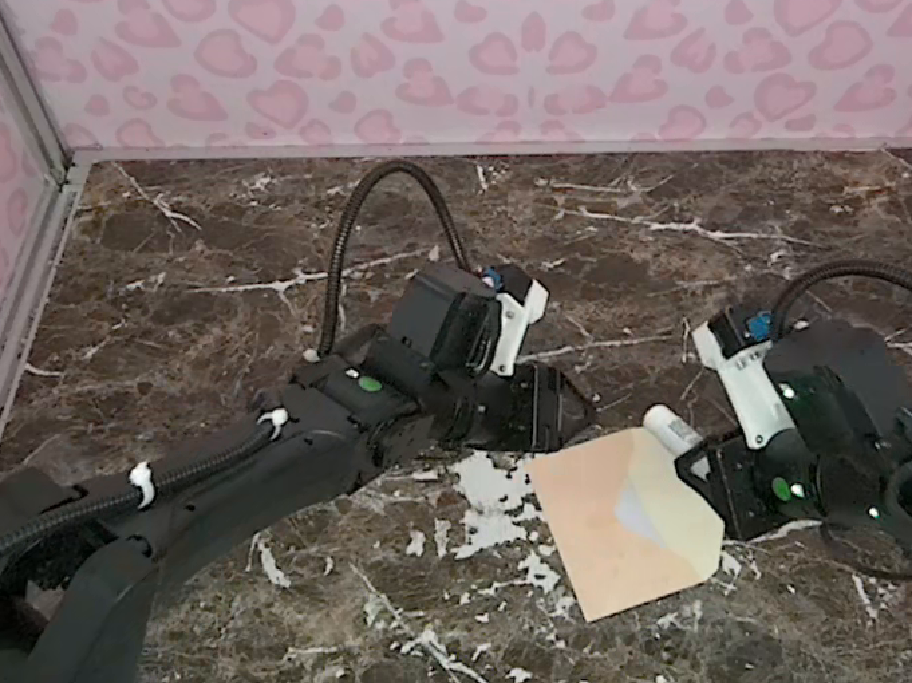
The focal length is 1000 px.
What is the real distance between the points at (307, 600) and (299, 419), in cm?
36.1
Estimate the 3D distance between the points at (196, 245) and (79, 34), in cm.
27.4
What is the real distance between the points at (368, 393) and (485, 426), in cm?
13.3
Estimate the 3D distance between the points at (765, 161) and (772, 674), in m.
0.610
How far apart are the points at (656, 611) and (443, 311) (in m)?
0.387
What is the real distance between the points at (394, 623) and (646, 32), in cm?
68.4
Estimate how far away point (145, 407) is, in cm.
101.2
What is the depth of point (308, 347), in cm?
105.4
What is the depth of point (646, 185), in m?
1.197
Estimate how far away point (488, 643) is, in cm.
85.6
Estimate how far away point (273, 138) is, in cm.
126.0
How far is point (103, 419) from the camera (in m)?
1.002
